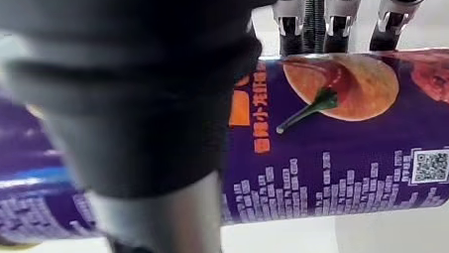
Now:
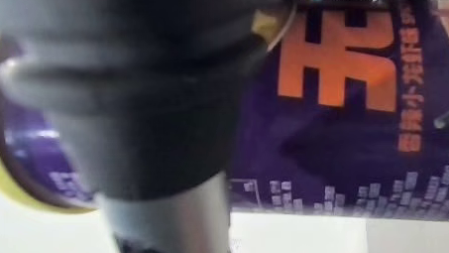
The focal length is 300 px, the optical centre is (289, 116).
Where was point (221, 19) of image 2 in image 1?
on the gripper
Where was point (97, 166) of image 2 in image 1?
on the gripper
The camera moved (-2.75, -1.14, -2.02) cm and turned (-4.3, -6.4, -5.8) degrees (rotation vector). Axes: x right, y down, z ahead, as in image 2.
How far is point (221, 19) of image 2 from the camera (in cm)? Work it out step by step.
In image 1: it moves with the camera, so can't triangulate
Estimated depth ≈ 5.0 cm
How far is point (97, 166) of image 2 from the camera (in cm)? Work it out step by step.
In image 1: it moves with the camera, so can't triangulate
Estimated depth ≈ 5.5 cm
